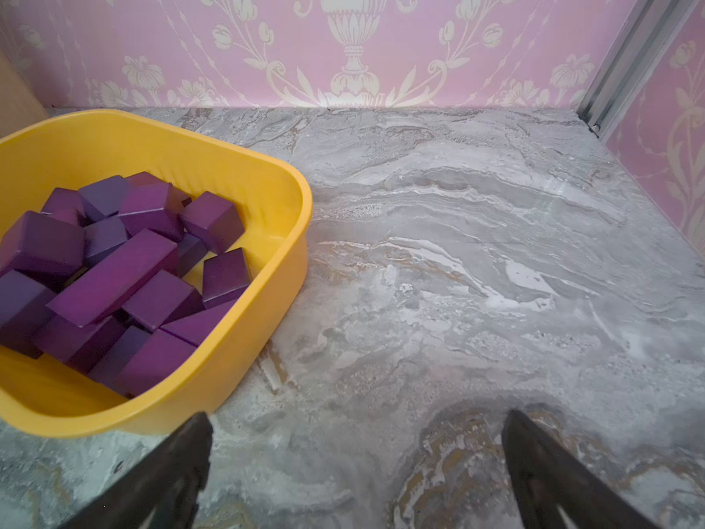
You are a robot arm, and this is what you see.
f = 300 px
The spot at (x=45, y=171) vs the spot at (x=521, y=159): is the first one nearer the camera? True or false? true
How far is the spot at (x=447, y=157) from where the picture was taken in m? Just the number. 0.312
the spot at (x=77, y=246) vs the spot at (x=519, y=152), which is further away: spot at (x=519, y=152)
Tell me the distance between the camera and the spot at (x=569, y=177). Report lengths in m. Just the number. 0.288
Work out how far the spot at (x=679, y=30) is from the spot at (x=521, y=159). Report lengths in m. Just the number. 0.211
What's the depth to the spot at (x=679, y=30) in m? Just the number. 0.308
